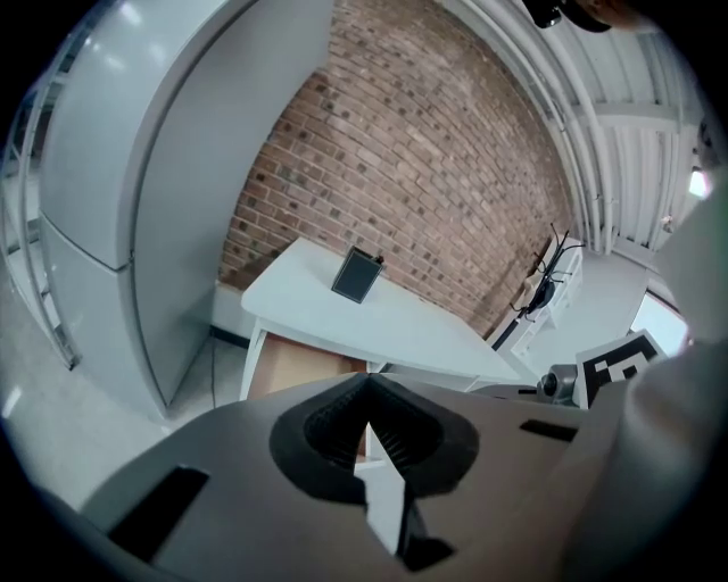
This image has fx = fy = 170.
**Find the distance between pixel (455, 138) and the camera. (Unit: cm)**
67.7

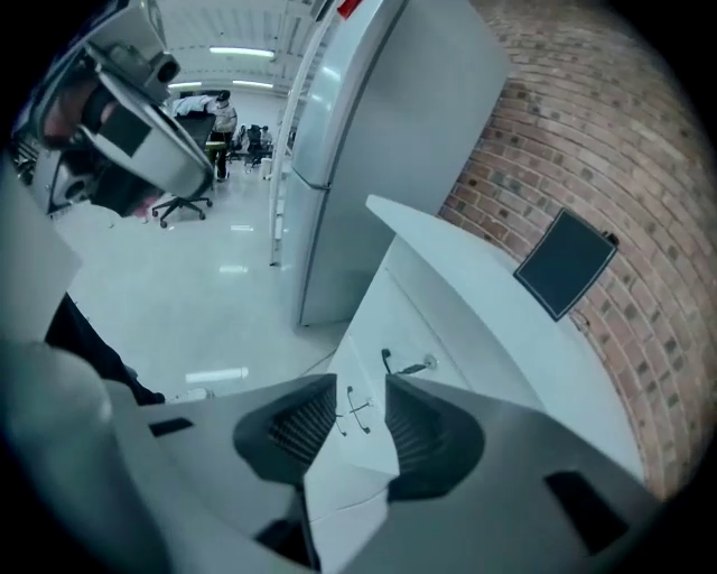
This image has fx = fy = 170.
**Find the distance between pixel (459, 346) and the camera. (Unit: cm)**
15.5

